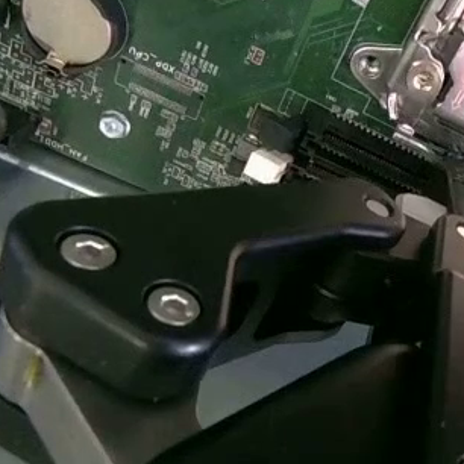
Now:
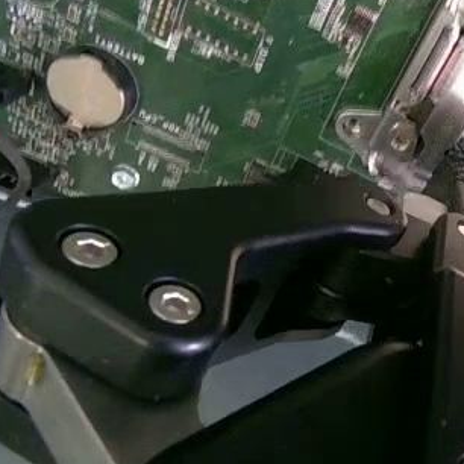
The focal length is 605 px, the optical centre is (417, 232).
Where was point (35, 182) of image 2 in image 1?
[12, 128]
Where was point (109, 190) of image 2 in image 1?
[97, 141]
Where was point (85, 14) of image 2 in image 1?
out of view
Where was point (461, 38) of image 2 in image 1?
out of view
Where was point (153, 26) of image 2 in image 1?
out of view
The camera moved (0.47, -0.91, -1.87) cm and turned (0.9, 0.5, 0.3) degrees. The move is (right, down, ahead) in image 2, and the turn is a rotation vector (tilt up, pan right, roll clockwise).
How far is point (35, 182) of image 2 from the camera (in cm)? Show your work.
Match in image 1: (12, 128)
Lens distortion: too large to triangulate
Estimated depth ~ 17.5 cm
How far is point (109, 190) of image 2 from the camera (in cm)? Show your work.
Match in image 1: (97, 141)
Lens distortion: small
Without the rotation = (97, 141) rotated by (-0.9, -0.5, -0.3) degrees = (90, 152)
Shift in y = 152 - 190 = -38 px
Pixels from centre = 152 - 232 = -80 px
Depth = (focal length * move down - pixels from centre * move ahead) / shift = (605 * (-0.91) - (-80) * (-1.87)) / (-38) = (-550.55 - 149.6) / (-38) = -700.15 / (-38) = 18.4 cm
